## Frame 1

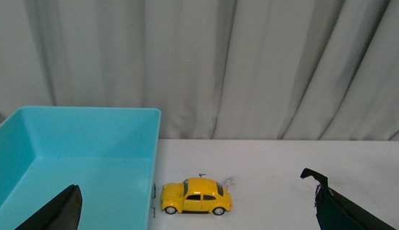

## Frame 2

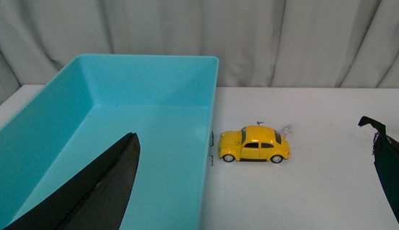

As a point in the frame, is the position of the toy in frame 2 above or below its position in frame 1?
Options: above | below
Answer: above
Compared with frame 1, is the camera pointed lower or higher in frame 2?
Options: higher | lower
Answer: lower
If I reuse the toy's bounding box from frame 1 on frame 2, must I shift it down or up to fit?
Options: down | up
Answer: up
